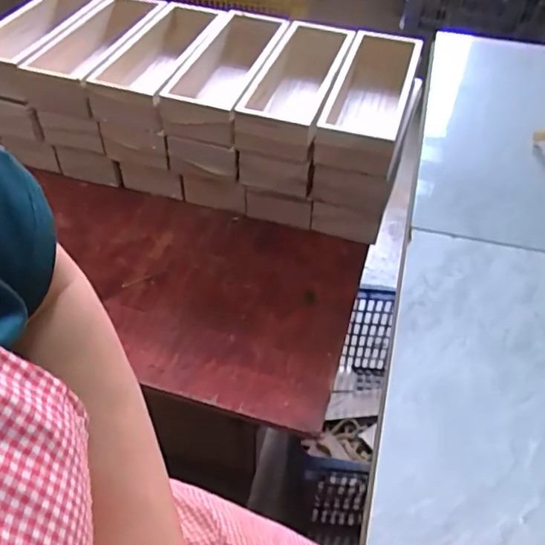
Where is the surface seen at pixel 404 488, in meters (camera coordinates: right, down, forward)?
(0.082, 0.134, 0.347)

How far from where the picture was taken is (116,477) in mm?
273

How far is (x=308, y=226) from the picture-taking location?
2.749 ft

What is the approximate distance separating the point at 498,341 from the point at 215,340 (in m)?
0.377

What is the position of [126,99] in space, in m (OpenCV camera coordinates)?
(-0.200, -0.236, 0.763)

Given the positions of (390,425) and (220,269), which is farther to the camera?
(220,269)

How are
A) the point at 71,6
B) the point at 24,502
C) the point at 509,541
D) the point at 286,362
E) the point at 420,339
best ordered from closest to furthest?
the point at 24,502
the point at 509,541
the point at 420,339
the point at 286,362
the point at 71,6

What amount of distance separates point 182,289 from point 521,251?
454 mm

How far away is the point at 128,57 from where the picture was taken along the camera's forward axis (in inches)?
36.53

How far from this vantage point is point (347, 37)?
0.855 meters

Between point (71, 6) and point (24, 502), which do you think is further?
point (71, 6)

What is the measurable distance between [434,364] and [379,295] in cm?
61.4

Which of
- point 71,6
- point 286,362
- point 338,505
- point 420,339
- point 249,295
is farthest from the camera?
point 71,6

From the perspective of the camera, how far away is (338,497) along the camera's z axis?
0.941m

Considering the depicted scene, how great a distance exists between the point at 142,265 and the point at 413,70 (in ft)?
1.645

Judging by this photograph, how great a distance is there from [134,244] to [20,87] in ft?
0.934

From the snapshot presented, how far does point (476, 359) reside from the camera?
0.411 metres

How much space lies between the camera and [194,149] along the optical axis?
0.792 metres

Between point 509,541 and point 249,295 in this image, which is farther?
point 249,295

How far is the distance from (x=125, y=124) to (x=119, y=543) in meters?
0.658

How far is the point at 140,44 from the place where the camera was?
0.903 meters

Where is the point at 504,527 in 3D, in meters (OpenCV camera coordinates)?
(0.137, 0.150, 0.329)

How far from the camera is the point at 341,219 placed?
810mm
